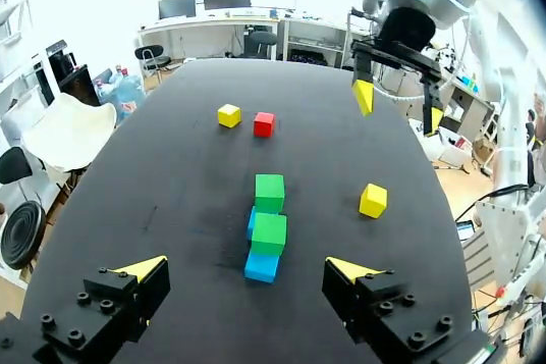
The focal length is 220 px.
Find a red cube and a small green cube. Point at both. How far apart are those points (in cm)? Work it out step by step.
Red cube: pixel (263, 123), depth ~ 35.2 cm
Small green cube: pixel (270, 185), depth ~ 22.7 cm
Offset in the image plane ~ 10.1 cm
Depth offset = 35.2 - 22.7 = 12.5 cm
Distance = sqrt(offset in the image plane**2 + depth offset**2) = sqrt(10.1**2 + 12.5**2) = 16.1 cm
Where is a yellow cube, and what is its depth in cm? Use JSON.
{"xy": [374, 197], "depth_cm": 24.5}
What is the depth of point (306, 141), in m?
0.365
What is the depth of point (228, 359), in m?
0.159
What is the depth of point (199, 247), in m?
0.243
